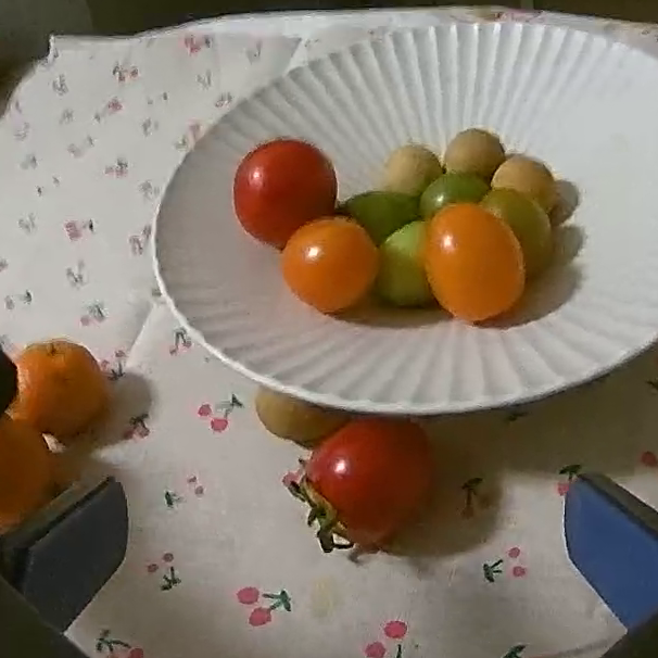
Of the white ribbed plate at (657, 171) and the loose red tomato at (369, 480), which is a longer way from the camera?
the white ribbed plate

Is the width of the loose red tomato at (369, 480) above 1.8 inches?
no

